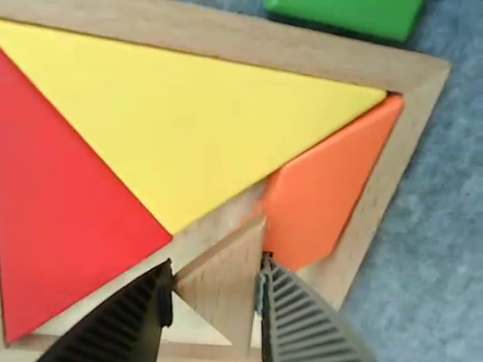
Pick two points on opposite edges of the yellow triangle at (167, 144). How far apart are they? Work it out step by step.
True size ≈ 4.3 cm
Edges: (154, 215), (184, 53)
Size in the image = √((184 − 154)² + (215 − 53)²) = 165 px
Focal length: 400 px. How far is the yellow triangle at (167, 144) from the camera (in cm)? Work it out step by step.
Depth = focal length × true size / size in the image = 400 × 4.3 / 165 = 10.4 cm
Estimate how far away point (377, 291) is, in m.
0.148
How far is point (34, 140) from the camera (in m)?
0.100
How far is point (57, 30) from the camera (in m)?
0.089
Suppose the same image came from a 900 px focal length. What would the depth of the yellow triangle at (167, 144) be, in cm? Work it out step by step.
Depth = focal length × true size / size in the image = 900 × 4.3 / 165 = 23.5 cm
